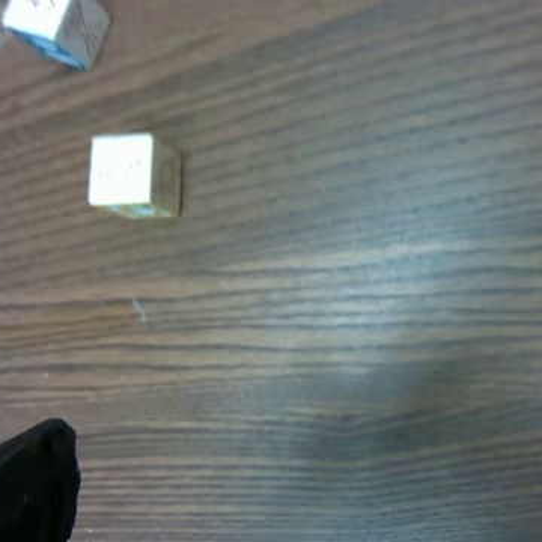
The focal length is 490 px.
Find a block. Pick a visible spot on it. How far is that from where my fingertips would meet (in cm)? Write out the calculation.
Where the fingertips would meet: at (331, 448), depth ≈ 9.5 cm
Block: at (134, 164), depth ≈ 21.1 cm
Ahead = object depth - fingertip depth = 21.1 - 9.5 = 11.6 cm
Right of the fingertips ≈ -8.6 cm
Down from the fingertips ≈ -8.0 cm
Distance = √(ahead² + right² + down²) = √(11.6² + (-8.6)² + (-8.0)²) = 16.5 cm
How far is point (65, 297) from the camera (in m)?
0.243
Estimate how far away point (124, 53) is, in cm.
25.3
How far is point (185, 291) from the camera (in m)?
0.234
